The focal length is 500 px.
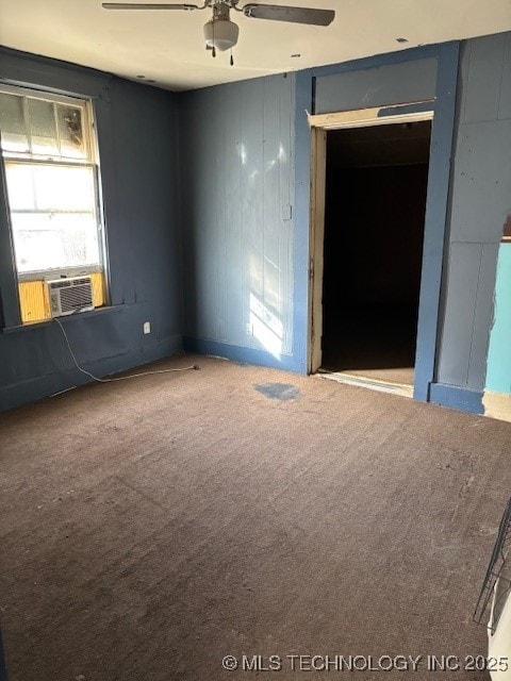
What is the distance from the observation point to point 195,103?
15.0 feet

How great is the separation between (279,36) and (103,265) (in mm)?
2242

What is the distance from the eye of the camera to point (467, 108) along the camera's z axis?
3.28 metres

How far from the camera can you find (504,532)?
66.5 inches

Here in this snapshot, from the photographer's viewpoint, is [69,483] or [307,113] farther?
[307,113]

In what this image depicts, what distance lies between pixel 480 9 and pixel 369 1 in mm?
638

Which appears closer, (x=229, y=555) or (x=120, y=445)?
(x=229, y=555)

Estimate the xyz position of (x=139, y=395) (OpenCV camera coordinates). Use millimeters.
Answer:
(-919, 436, 3953)

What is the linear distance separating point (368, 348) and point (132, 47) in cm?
333

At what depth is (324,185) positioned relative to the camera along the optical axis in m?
4.14

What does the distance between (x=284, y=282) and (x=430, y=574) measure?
2.79 m

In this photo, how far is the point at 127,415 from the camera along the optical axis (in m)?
3.56

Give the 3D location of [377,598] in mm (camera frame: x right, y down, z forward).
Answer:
(464, 982, 1891)

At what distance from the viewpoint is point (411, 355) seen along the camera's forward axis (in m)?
4.79

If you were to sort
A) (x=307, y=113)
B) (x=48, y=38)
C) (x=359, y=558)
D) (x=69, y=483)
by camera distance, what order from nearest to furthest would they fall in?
(x=359, y=558), (x=69, y=483), (x=48, y=38), (x=307, y=113)

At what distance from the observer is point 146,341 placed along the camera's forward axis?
4.76 metres

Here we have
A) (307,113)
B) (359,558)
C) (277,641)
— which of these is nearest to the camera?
(277,641)

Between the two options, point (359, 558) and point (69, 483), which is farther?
point (69, 483)

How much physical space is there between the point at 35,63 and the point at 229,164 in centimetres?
168

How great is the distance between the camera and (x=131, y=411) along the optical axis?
364 centimetres

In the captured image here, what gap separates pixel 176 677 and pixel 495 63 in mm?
3671

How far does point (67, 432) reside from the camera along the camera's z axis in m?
3.29

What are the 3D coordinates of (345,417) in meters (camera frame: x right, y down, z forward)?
(0.63, 0.54, 3.51)
